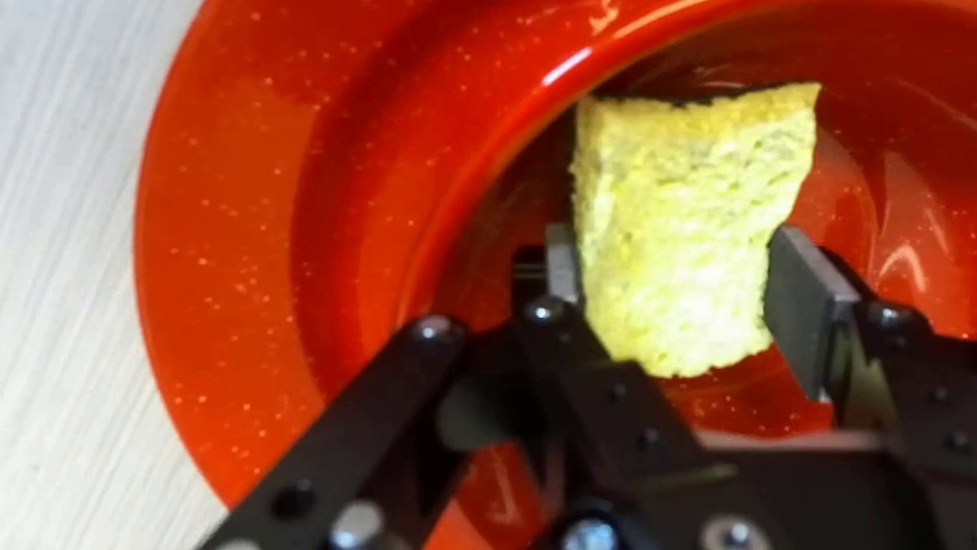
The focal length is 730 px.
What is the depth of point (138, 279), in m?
0.168
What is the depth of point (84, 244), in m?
0.186
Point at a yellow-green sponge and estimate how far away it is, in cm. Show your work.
Pixel: (691, 220)
Edge pixels: (693, 101), (710, 370)
Apparent size = √((710 − 693)² + (370 − 101)²) = 270 px
Physical size ≈ 6.3 cm
Depth = focal length × physical size / apparent size = 730 × 6.3 / 270 = 17.0 cm
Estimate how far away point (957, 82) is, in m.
0.165
